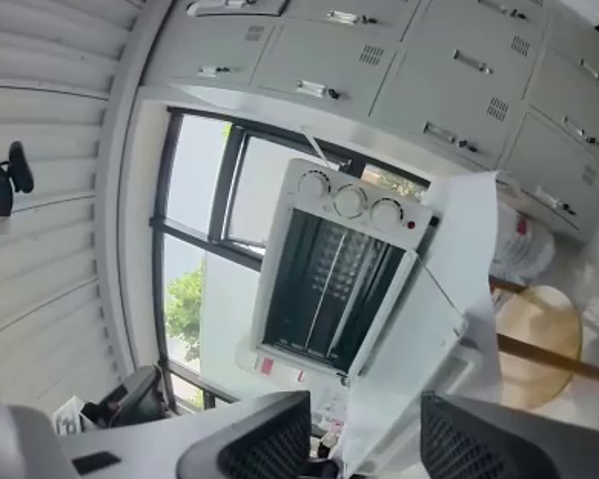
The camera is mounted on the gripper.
> distance from camera to pixel (444,95)? No need to be exact.
About 615 mm
> Tell me the distance from the viewpoint to pixel (268,123). No need to be exact.
About 1536 mm
> Pixel (467,229) is less than 100 mm from camera, true? Return a boolean.
False
